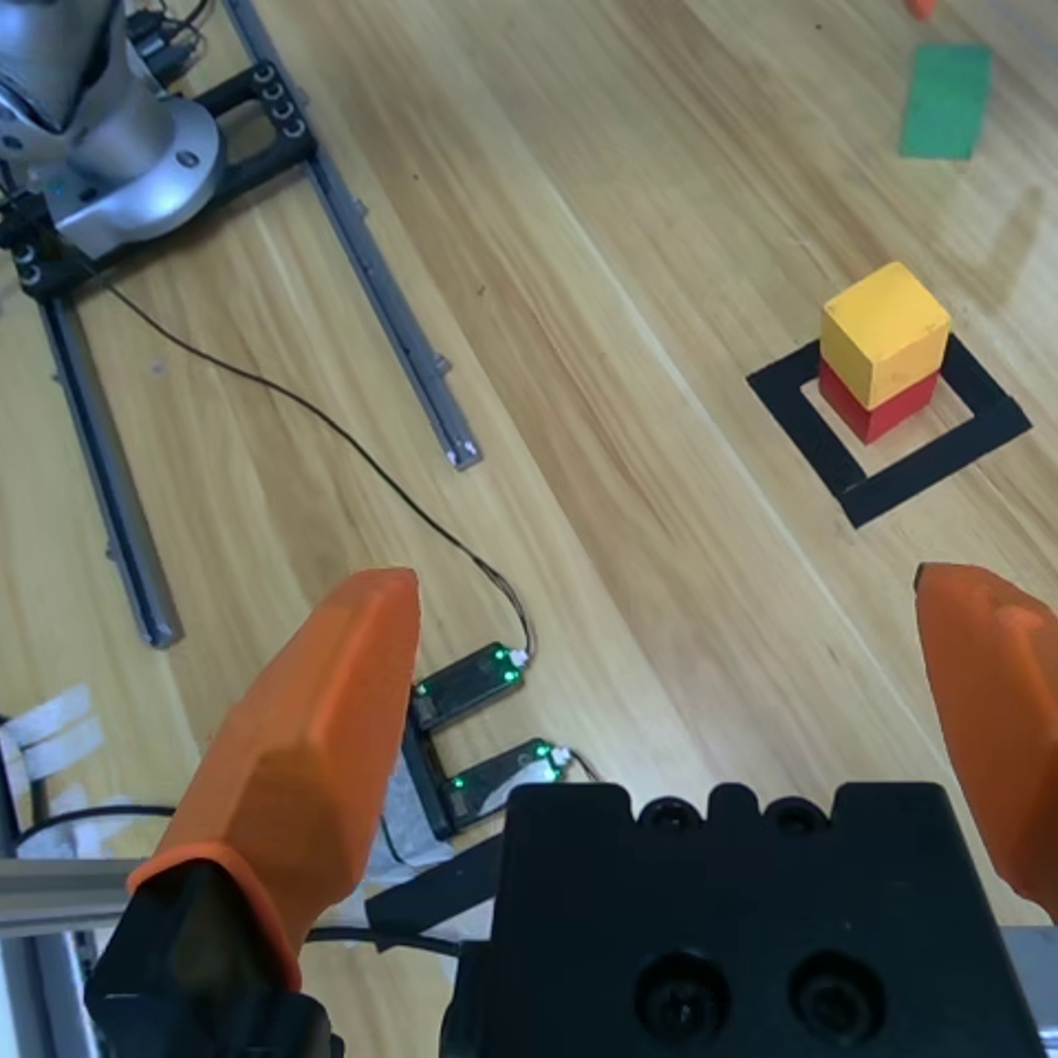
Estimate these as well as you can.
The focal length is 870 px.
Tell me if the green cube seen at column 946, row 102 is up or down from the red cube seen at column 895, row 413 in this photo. up
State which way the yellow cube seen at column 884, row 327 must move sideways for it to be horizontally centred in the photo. left
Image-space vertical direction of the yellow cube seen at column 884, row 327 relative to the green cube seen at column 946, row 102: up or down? down
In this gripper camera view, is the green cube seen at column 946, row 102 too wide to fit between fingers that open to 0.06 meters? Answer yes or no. no
